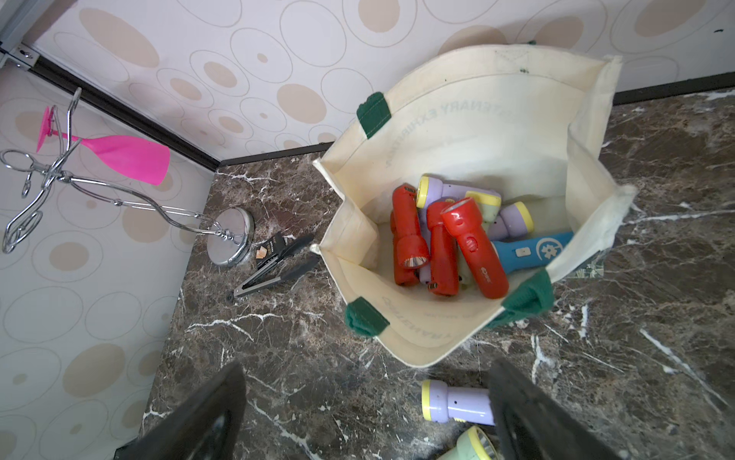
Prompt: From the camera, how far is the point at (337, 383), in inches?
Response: ~17.5 inches

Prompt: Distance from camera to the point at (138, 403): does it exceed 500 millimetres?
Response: yes

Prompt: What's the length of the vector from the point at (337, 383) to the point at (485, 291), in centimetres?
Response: ~29.3 centimetres

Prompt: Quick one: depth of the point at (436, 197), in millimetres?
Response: ~382 millimetres

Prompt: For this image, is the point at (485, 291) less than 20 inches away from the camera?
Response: yes

